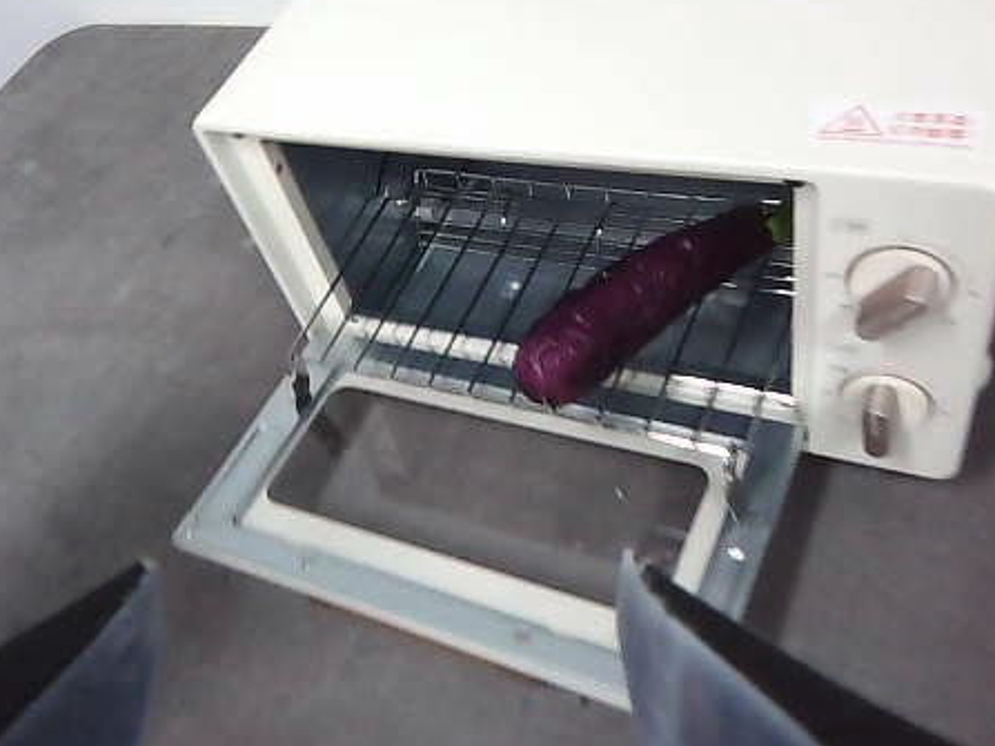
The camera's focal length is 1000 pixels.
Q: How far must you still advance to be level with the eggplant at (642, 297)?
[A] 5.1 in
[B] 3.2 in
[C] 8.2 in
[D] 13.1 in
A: D
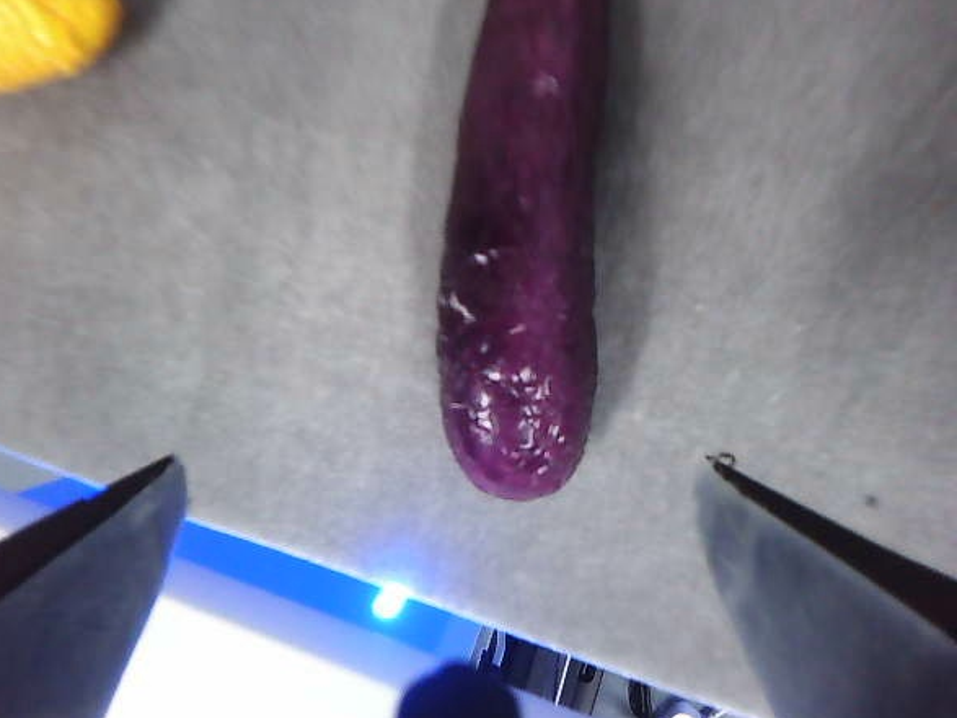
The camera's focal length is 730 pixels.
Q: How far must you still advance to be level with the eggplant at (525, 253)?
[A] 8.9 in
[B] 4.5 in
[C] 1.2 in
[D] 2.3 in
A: D
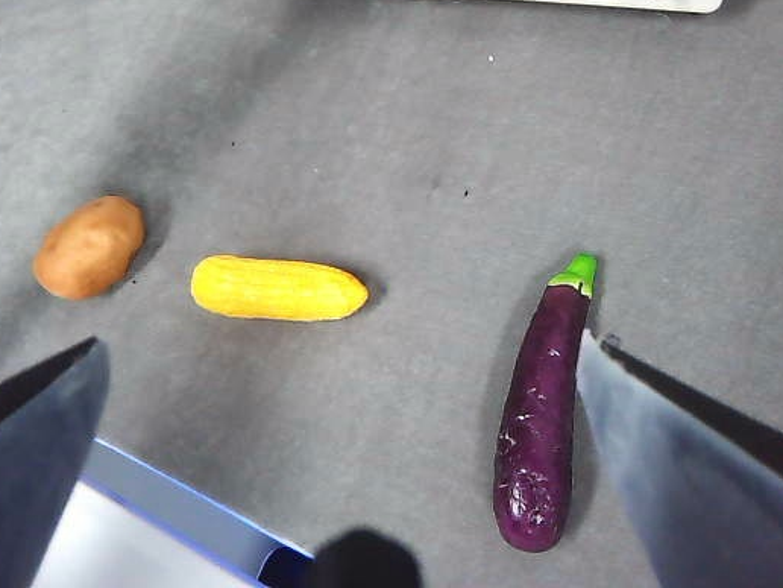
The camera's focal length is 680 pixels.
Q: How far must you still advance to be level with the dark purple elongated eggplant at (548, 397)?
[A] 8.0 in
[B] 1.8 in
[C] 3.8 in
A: A
